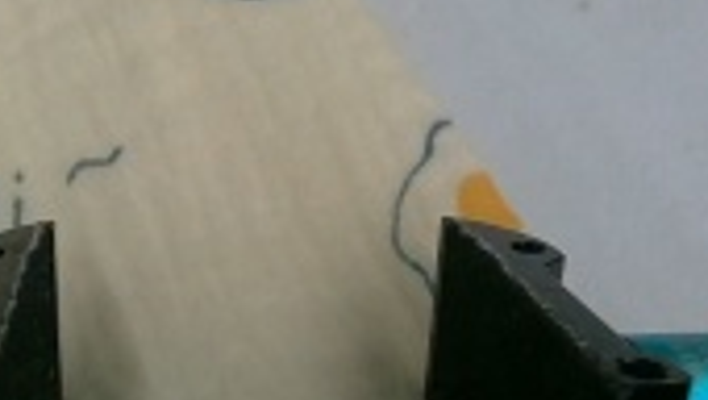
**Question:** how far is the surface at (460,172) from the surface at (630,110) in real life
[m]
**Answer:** Approx. 0.049 m

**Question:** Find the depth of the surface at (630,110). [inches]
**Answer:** Approx. 5.7 in

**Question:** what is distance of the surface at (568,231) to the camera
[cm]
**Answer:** Approx. 13.3 cm

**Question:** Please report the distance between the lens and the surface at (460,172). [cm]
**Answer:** Approx. 10.5 cm

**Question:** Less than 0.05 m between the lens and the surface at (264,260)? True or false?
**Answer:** False

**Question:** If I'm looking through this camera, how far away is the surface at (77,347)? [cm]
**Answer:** Approx. 9.3 cm

